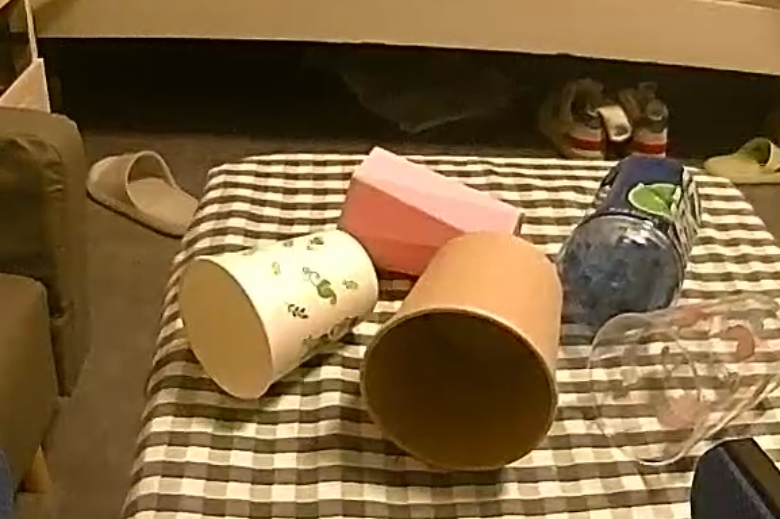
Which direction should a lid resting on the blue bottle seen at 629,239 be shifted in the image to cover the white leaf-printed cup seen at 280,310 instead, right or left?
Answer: Left.
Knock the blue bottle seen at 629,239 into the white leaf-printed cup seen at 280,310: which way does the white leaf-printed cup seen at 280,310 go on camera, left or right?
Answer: Left.
